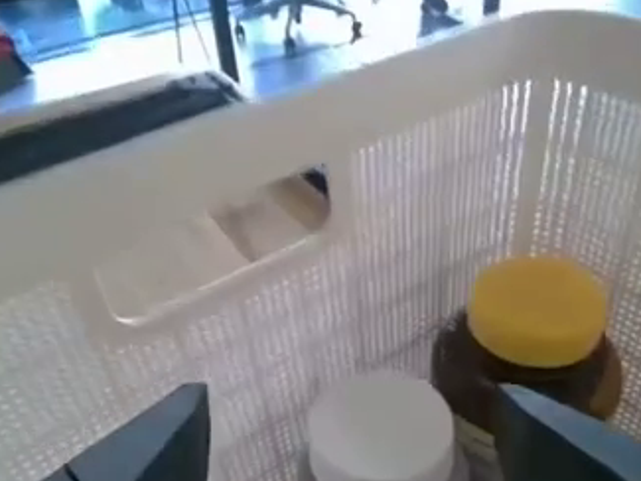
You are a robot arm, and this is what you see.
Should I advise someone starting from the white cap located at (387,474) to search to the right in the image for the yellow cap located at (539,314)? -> yes
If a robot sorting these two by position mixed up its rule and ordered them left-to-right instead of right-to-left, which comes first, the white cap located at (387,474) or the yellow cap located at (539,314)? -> the white cap
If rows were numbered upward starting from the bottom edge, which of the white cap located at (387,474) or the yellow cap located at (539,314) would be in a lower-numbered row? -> the white cap
